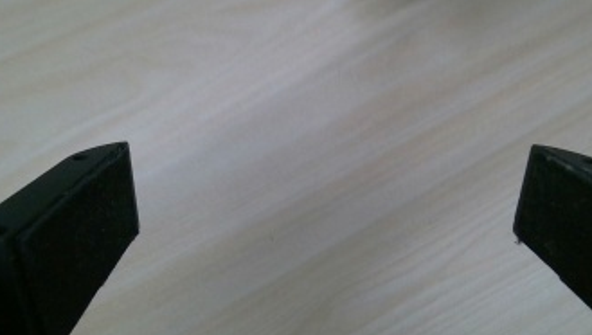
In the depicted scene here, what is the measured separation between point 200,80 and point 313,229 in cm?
10.4

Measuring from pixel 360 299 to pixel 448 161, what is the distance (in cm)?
8.5

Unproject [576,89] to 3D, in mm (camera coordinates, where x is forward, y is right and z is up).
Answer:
(217, 158, 44)

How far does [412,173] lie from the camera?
20.4cm

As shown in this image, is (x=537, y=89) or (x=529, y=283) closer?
(x=529, y=283)

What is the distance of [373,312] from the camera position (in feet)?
0.614

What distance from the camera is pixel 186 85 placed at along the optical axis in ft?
0.714

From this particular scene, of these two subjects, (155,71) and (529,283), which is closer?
(529,283)

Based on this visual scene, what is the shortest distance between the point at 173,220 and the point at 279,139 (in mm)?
68

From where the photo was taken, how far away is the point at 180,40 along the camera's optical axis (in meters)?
0.225

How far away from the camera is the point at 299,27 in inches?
8.93

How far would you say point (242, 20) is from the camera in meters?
0.228

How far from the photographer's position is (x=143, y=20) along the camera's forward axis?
0.229m

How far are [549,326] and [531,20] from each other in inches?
6.68

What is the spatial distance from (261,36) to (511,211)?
0.543 feet

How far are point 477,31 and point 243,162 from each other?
0.156 m

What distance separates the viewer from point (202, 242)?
0.642 feet

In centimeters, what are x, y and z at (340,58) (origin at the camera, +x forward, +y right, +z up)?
(22.1, 2.6, 6.2)

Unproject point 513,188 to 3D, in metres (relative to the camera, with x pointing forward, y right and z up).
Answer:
(0.202, 0.113, -0.011)

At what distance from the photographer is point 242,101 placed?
21.5 centimetres

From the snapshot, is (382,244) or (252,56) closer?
(382,244)
